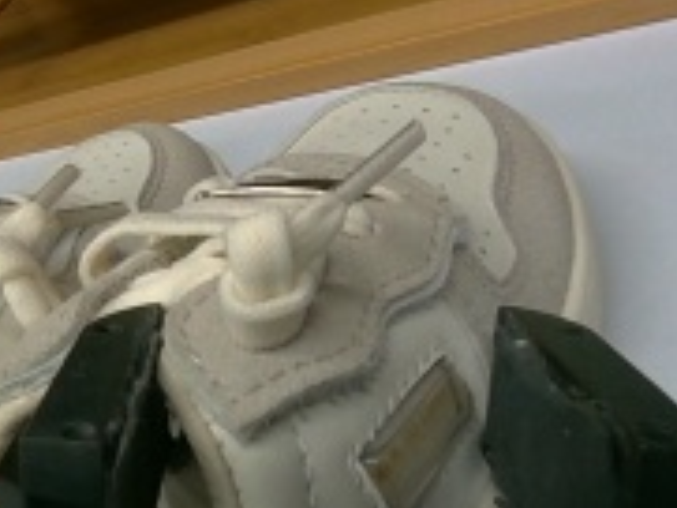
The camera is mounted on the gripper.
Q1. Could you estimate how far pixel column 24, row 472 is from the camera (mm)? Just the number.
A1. 64

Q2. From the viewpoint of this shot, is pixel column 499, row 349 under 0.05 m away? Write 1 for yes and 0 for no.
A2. 0

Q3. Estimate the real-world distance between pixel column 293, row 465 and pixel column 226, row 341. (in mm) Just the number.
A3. 14

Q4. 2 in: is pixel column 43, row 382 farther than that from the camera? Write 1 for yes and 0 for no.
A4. 1

